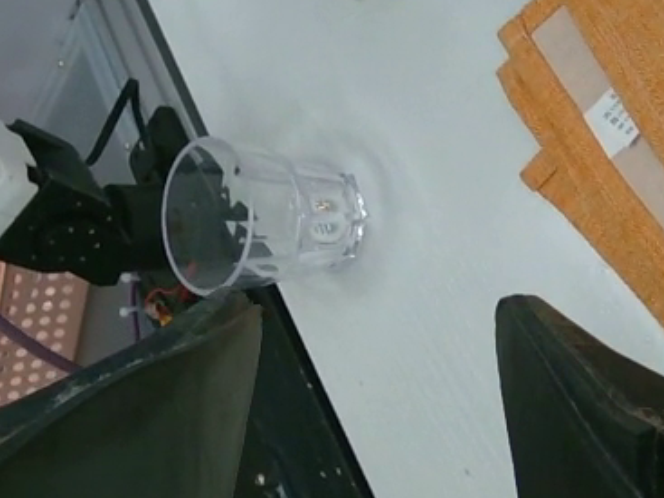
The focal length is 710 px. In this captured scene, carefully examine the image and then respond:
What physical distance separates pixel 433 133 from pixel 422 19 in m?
0.06

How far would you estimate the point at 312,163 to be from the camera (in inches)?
16.52

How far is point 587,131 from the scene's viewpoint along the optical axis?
1.005 ft

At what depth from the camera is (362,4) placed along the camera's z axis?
0.42 meters

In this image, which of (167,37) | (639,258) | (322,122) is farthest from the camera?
(167,37)

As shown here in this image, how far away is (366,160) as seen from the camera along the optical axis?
1.384ft

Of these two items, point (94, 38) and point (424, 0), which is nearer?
point (424, 0)

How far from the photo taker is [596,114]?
0.30 m

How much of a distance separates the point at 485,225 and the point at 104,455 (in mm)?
306

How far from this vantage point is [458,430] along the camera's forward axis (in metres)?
0.38

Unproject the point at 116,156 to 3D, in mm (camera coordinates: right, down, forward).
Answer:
(-180, -77, 610)

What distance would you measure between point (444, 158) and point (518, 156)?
0.05 m

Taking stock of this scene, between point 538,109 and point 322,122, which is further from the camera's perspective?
point 322,122

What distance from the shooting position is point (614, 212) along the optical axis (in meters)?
0.30

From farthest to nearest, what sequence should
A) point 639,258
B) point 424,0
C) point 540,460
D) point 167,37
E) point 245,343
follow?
point 167,37 > point 424,0 > point 639,258 > point 245,343 > point 540,460

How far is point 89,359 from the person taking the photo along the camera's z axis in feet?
2.25

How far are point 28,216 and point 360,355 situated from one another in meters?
0.21

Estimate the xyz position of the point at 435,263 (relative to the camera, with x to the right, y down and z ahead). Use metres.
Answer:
(0.056, 0.008, 0.387)

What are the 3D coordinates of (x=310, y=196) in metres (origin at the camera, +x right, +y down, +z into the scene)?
(-0.012, -0.029, 0.399)

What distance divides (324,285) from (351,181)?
70 mm

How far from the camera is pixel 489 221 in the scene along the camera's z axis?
1.177ft

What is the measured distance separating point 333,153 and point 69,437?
1.237 ft

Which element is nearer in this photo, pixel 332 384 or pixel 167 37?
pixel 332 384
